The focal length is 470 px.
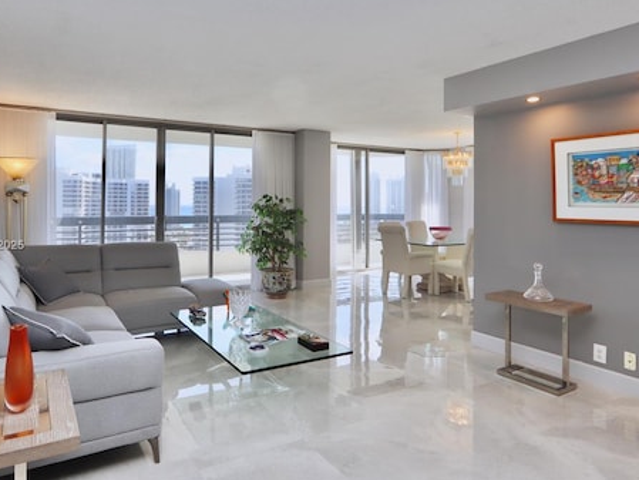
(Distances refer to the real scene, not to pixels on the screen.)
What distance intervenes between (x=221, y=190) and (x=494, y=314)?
4311 mm

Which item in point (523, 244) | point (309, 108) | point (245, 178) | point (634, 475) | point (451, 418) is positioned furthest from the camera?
point (245, 178)

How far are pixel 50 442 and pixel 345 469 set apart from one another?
137 cm

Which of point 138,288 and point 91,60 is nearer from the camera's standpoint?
point 91,60

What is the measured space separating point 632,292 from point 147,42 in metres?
3.74

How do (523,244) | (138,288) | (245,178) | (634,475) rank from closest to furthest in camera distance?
1. (634,475)
2. (523,244)
3. (138,288)
4. (245,178)

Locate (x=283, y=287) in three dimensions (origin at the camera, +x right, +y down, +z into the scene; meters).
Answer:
(-0.50, 0.65, 6.48)

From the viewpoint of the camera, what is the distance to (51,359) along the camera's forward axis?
205cm

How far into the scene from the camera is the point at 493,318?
13.7 ft

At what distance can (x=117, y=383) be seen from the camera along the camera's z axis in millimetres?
2143

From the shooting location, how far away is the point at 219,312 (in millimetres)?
3950

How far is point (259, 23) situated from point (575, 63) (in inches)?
82.9

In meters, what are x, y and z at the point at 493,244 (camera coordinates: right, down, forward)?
(1.50, 0.04, 4.17)

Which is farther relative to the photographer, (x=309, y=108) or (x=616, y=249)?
(x=309, y=108)

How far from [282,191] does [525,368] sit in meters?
4.52

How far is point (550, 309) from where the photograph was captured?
328cm

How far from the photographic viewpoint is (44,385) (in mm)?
1758

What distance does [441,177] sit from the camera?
9.58 metres

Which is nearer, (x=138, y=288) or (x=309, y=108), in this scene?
(x=138, y=288)

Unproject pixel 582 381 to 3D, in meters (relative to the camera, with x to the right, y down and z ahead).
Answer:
(1.89, 1.02, 3.48)

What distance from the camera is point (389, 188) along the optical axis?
376 inches

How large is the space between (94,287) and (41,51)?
83.3 inches

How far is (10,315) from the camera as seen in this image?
86.7 inches
